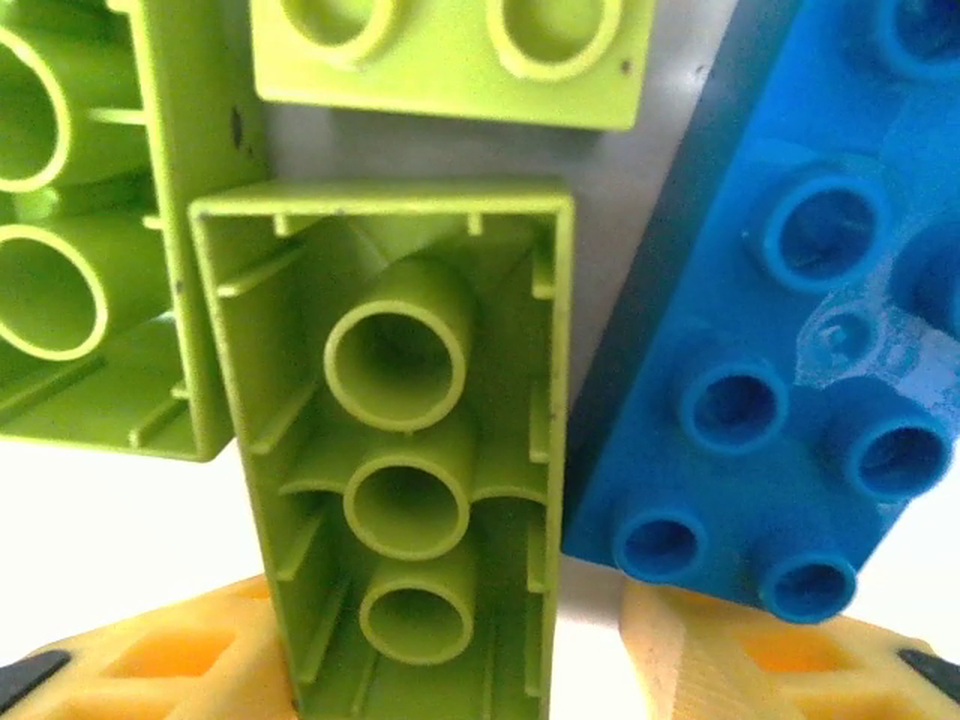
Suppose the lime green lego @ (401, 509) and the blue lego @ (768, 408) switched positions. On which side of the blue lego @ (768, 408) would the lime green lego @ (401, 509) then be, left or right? Right
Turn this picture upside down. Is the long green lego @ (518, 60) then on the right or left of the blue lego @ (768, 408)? Right
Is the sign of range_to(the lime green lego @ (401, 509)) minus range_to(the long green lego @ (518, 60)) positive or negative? Positive
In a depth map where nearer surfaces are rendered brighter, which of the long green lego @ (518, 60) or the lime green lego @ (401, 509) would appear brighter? The long green lego
